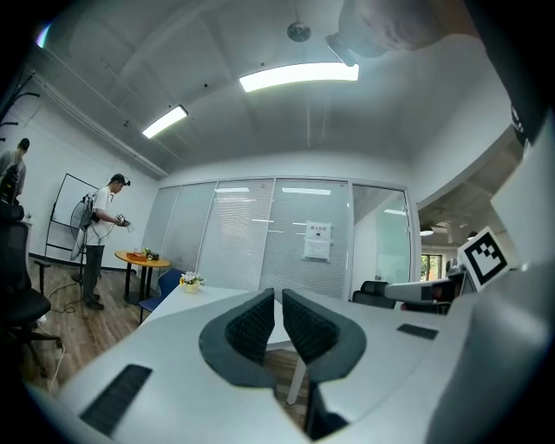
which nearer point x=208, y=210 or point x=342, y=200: Point x=342, y=200.
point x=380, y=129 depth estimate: 1.84 m.
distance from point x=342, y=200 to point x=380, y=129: 1.90 m.
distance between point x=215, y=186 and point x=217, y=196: 0.26 m.
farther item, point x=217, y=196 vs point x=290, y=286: Point x=217, y=196.
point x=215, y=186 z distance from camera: 2.36 m.
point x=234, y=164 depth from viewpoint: 2.41 m.
